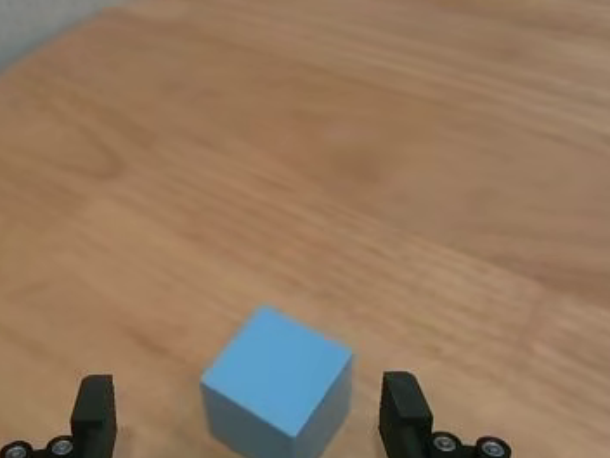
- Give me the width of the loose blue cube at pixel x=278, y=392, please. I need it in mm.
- 40 mm
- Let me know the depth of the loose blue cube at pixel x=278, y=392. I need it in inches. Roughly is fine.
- 7 in
